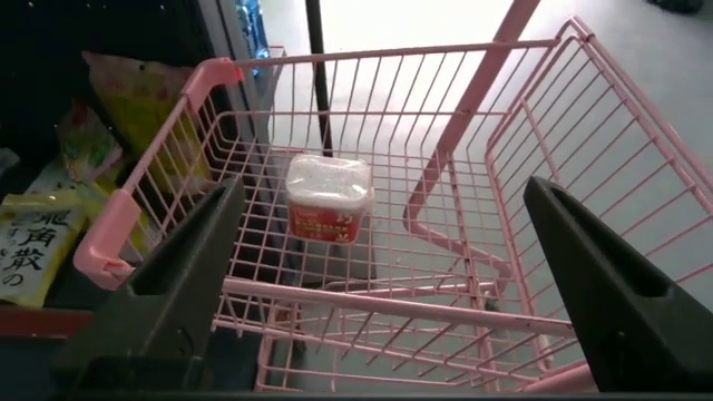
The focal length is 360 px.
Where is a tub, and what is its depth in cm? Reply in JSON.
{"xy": [326, 199], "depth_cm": 36.1}
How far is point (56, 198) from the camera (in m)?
0.552
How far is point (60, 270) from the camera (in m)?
0.492
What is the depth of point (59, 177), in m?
0.584
